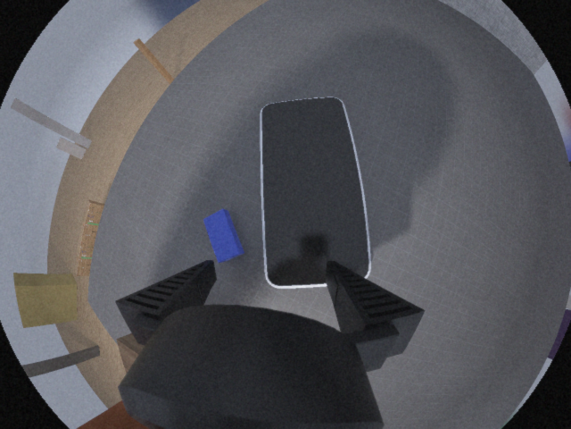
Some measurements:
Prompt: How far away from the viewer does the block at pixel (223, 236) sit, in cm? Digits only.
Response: 12.7

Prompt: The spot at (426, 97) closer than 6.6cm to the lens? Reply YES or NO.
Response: NO

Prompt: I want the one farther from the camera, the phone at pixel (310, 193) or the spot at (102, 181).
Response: spot at (102, 181)

